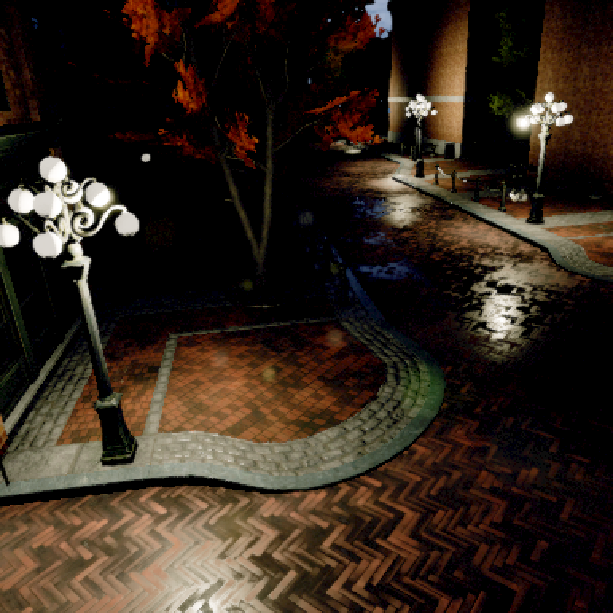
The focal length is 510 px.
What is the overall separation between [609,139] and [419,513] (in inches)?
725

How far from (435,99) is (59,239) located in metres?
33.1

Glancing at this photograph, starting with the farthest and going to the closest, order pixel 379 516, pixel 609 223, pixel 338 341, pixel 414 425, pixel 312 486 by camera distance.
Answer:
pixel 609 223, pixel 338 341, pixel 414 425, pixel 312 486, pixel 379 516

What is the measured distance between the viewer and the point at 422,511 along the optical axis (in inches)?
220

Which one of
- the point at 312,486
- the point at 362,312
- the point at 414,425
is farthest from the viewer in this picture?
the point at 362,312

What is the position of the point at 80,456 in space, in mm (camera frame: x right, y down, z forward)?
(-2938, 1941, 6480)

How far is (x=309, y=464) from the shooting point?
20.7 feet

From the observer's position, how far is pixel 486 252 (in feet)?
46.0

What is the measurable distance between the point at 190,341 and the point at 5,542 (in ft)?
15.3

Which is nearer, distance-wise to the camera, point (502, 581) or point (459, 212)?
point (502, 581)

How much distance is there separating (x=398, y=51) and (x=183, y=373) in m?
38.6

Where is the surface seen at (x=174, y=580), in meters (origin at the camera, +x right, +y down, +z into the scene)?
(-1.29, 2.66, 4.89)

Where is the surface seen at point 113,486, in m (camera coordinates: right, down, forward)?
(-2.32, 2.16, 6.01)

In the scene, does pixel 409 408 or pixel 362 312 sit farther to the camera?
pixel 362 312

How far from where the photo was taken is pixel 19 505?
590cm

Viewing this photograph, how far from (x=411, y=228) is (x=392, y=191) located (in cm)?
673

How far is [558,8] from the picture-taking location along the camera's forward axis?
20884mm

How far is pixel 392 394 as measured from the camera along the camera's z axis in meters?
7.69

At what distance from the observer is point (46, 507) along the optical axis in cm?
586

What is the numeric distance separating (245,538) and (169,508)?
1.04 meters

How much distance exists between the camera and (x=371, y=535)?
17.4 feet

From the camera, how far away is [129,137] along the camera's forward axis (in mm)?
10657
